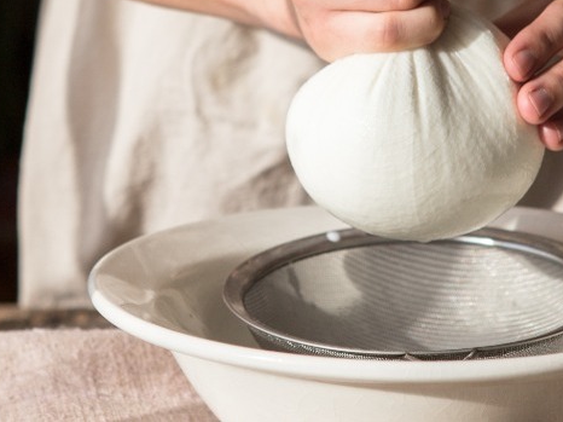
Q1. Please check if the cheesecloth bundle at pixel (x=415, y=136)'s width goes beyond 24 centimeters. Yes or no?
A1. No

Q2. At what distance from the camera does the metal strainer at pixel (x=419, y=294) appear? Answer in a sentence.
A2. The metal strainer at pixel (x=419, y=294) sits 97.6 centimeters from the camera.

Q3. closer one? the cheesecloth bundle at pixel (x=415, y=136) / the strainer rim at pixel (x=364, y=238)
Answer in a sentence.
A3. Between the cheesecloth bundle at pixel (x=415, y=136) and the strainer rim at pixel (x=364, y=238), the one more in the foreground is the cheesecloth bundle.

